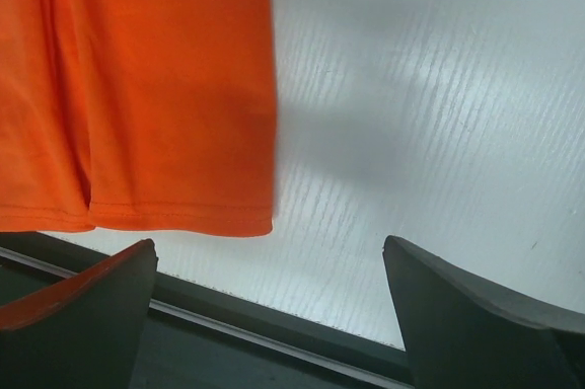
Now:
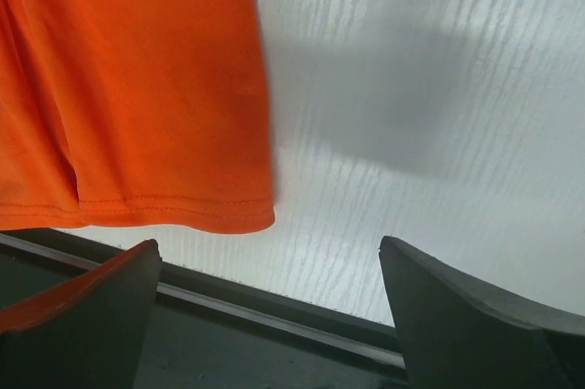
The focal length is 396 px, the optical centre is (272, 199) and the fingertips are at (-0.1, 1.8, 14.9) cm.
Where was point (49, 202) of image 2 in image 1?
[56, 205]
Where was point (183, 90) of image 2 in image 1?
[202, 110]
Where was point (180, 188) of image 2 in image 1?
[188, 196]
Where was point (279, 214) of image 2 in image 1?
[275, 226]
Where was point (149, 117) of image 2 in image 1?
[168, 131]
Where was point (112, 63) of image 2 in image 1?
[142, 83]
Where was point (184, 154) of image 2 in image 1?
[195, 165]
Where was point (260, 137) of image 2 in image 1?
[265, 155]
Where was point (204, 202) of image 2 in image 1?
[209, 208]
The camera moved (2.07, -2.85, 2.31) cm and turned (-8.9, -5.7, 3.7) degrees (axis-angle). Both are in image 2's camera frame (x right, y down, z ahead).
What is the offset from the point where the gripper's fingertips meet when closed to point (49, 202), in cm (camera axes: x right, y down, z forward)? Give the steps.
Same point in image 1: (56, 205)
Lens distortion: small
With the camera's turn undone = (56, 205) rotated by (8.9, 5.7, -3.7) degrees = (102, 157)
Parallax in x = 102 − 49 = 53 px
Pixels from centre = 102 − 272 = -170 px
Depth = (focal length × move right − pixels from centre × move ahead) / parallax = (396 × 2.07 − (-170) × 2.31) / 53 = (819.72 − (-392.7)) / 53 = 1212.42 / 53 = 22.9 cm
Right of the camera ≈ -13.1 cm
Down from the camera ≈ 0.2 cm
Offset = (right, down, depth) − fingertips = (-13.1, 0.2, 22.9) − (-0.1, 1.8, 14.9) = (-13.0, -1.6, 8.0) cm
Is that point where the fingertips would close? no
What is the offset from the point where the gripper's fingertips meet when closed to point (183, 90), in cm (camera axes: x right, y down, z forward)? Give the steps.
Same point in image 1: (202, 110)
Lens distortion: small
With the camera's turn undone = (202, 110) rotated by (8.9, 5.7, -3.7) degrees = (232, 48)
Parallax in x = 232 − 183 = 49 px
Pixels from centre = 232 − 272 = -40 px
Depth = (focal length × move right − pixels from centre × move ahead) / parallax = (396 × 2.07 − (-40) × 2.31) / 49 = (819.72 − (-92.4)) / 49 = 912.12 / 49 = 18.6 cm
Right of the camera = (x − centre x) × depth / focal length = (183 − 272) × 18.6 / 396 = -4.2 cm
Down from the camera = (y − centre y) × depth / focal length = (90 − 199) × 18.6 / 396 = -5.1 cm
Offset = (right, down, depth) − fingertips = (-4.2, -5.1, 18.6) − (-0.1, 1.8, 14.9) = (-4.1, -6.9, 3.7) cm
Is that point where the fingertips would close? no
